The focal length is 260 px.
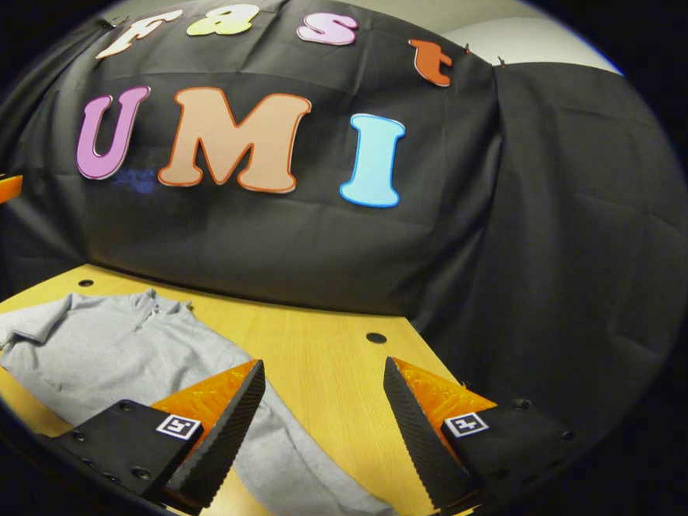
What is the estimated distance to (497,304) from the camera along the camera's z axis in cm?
68.6

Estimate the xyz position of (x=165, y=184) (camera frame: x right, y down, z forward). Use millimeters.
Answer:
(-478, -227, 527)

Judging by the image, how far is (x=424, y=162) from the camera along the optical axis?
2.209ft

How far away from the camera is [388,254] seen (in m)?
0.706

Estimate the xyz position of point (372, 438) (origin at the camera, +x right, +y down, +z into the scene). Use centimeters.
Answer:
(4.9, 30.5, 28.1)

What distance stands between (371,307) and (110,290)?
31.85 inches

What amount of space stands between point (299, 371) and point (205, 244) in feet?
1.470

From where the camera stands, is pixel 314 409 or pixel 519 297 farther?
pixel 519 297

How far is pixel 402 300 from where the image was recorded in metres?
0.759

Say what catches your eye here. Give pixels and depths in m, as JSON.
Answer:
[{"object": "yellow wooden table", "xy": [324, 357], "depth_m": 0.485}, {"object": "grey garment", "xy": [137, 351], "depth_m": 0.297}]

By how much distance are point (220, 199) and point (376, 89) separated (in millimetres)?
586

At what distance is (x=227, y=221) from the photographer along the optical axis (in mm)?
604

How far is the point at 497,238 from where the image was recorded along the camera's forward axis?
28.31 inches

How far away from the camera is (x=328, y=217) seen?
656mm

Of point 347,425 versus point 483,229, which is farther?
point 483,229

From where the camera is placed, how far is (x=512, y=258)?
65.8 centimetres

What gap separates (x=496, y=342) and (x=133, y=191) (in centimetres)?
122.1

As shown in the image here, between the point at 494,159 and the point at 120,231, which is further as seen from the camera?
the point at 494,159
